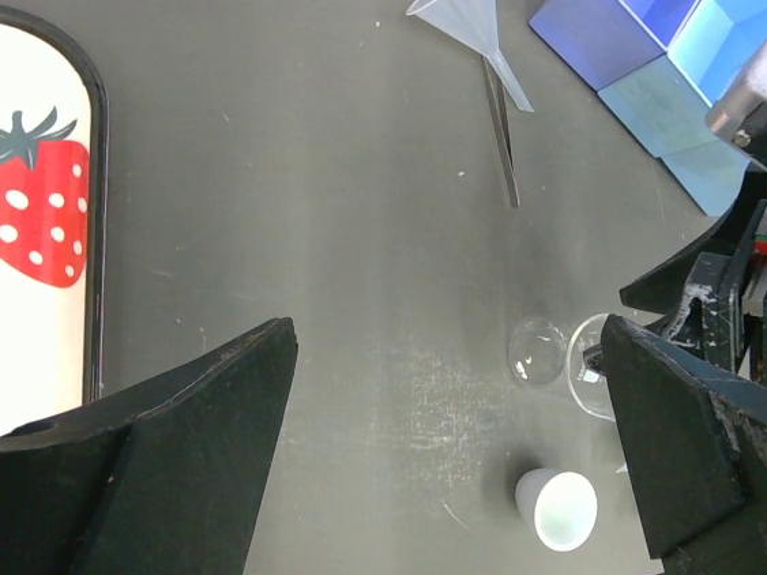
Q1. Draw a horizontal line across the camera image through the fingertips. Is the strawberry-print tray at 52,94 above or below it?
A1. In the camera image, the strawberry-print tray at 52,94 is above the fingertips.

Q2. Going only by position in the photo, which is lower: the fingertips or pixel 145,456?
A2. Pixel 145,456 is lower in the photo.

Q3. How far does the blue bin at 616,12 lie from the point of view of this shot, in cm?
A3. It's roughly 32.7 centimeters from the lens.

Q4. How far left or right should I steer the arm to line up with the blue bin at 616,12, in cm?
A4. About 10.4 centimeters right, I think.

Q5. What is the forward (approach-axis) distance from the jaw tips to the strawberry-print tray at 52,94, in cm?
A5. Something like 14.4 centimeters.

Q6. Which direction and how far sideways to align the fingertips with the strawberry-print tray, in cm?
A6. From here, 19.3 centimeters left.

